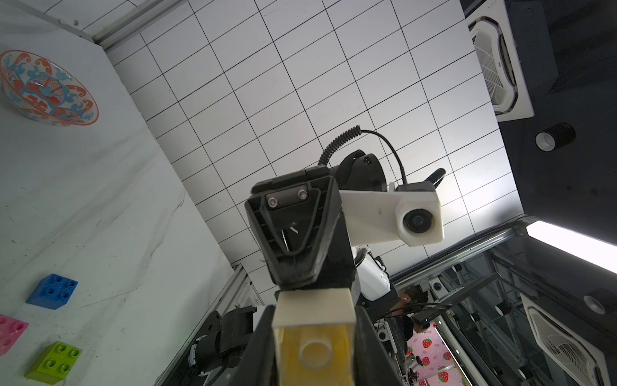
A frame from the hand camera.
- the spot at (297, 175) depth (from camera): 17.1 cm.
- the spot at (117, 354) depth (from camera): 34.3 cm.
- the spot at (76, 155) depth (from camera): 41.1 cm.
